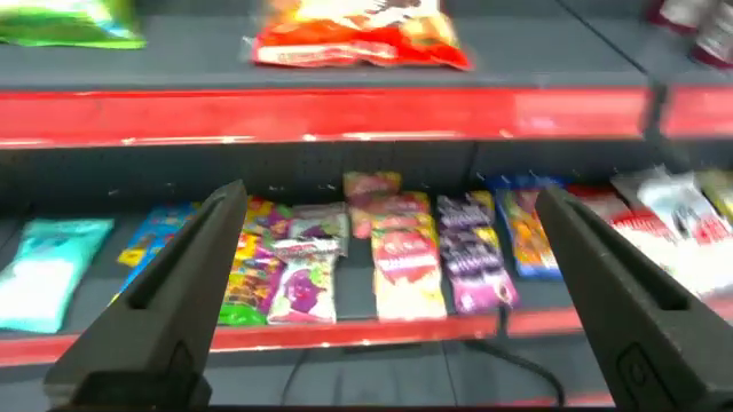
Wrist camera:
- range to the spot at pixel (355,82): 29.5 centimetres.
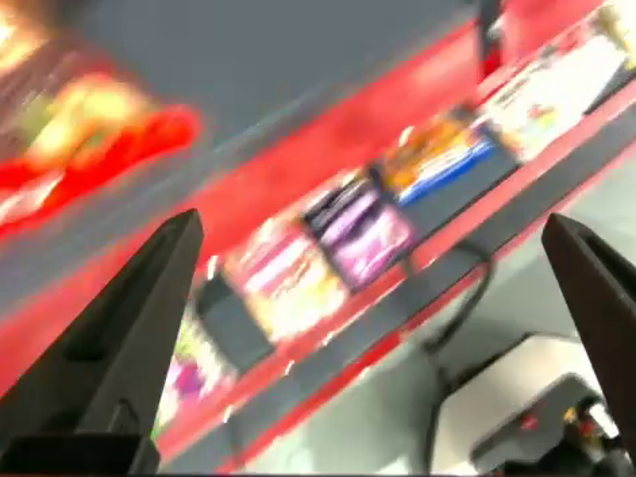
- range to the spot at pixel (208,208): 21.6 centimetres.
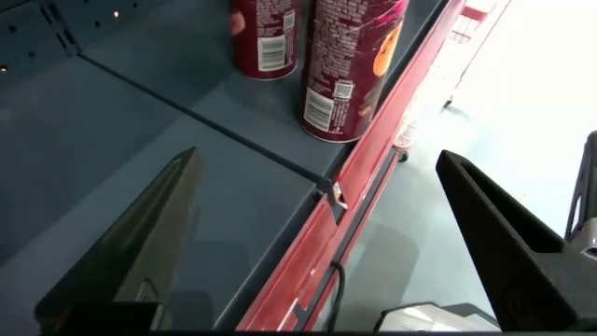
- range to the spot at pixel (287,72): 30.9 centimetres.
